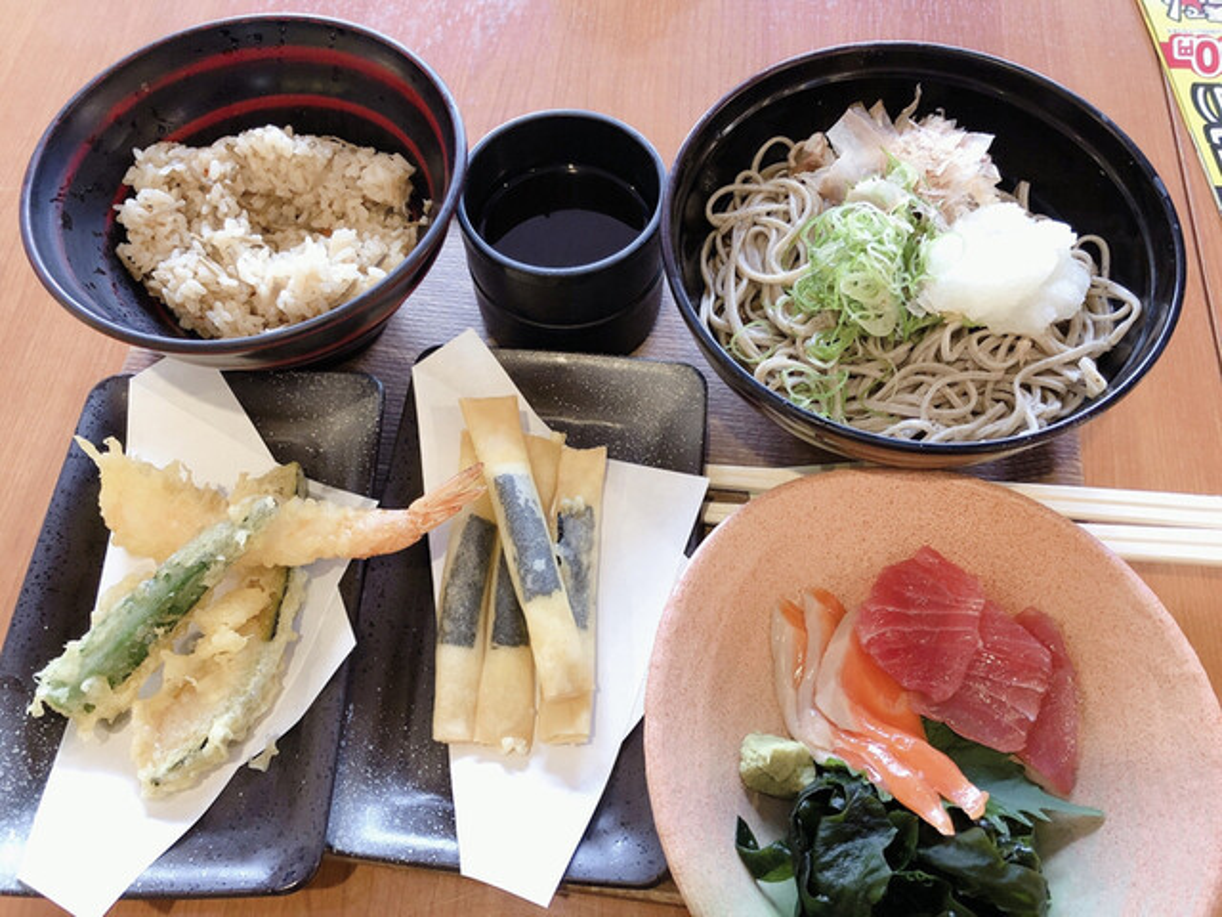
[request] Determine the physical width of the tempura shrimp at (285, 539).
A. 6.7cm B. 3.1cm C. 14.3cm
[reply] B
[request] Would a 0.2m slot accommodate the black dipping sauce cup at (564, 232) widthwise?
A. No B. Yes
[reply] B
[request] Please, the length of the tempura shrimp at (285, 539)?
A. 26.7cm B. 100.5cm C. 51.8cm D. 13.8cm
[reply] D
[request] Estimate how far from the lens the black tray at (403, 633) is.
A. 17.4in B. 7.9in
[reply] A
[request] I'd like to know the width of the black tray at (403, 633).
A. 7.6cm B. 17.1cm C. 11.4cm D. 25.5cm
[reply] C
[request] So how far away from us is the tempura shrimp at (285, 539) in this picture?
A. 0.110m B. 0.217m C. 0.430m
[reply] C
